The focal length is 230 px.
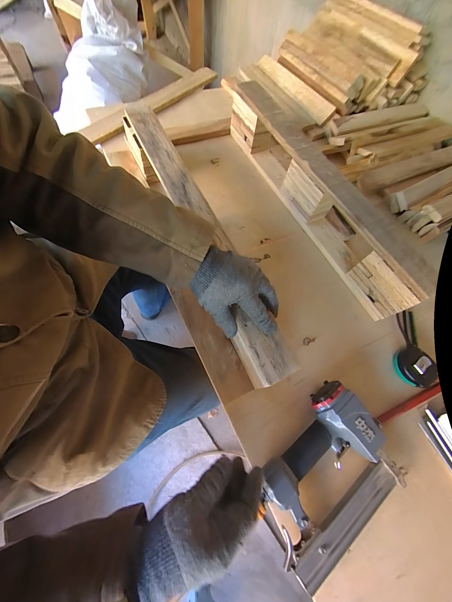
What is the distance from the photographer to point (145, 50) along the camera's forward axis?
4.302ft

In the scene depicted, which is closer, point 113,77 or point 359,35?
point 359,35

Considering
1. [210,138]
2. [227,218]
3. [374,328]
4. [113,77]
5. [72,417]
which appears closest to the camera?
[72,417]

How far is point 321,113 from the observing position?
2.310ft

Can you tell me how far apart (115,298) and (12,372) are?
0.31m

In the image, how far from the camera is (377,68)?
70.4cm

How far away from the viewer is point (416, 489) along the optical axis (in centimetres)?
36.0

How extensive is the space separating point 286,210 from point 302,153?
0.403 ft

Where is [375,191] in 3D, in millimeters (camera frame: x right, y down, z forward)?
(409, -298, 617)

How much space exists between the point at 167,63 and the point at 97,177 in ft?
6.33

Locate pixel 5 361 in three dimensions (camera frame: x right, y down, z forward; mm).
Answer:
(-188, 52, 193)

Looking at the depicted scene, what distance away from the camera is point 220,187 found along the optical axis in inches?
22.93

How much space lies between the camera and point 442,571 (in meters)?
0.32

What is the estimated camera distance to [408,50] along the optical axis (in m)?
0.66

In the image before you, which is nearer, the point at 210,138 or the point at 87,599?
the point at 87,599

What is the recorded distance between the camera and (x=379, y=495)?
1.095ft

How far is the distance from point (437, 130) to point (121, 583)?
1.15 metres

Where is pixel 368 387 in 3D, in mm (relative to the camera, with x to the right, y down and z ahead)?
(266, 161, 422)

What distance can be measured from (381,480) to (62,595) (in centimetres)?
40.3

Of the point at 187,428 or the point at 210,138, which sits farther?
the point at 187,428

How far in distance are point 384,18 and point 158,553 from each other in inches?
51.78

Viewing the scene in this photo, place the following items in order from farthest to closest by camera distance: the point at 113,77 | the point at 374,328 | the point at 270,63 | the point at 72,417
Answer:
1. the point at 113,77
2. the point at 270,63
3. the point at 374,328
4. the point at 72,417

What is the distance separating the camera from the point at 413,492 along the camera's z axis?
1.176 feet
